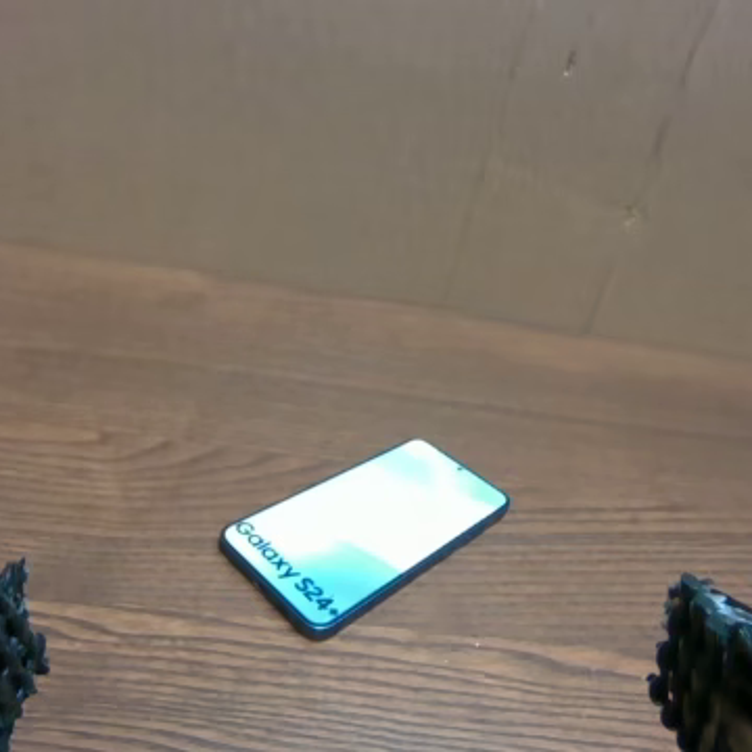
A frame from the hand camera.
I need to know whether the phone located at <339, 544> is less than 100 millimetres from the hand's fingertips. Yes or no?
no
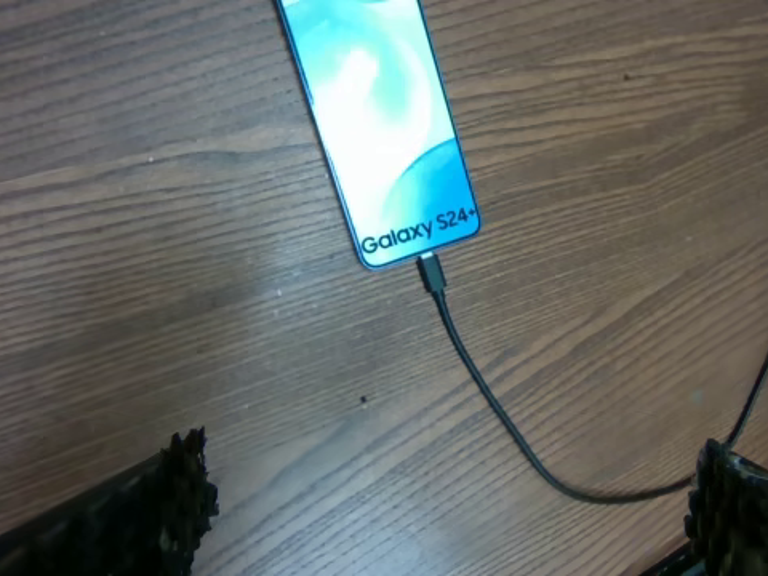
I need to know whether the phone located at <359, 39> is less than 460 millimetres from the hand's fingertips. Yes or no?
yes
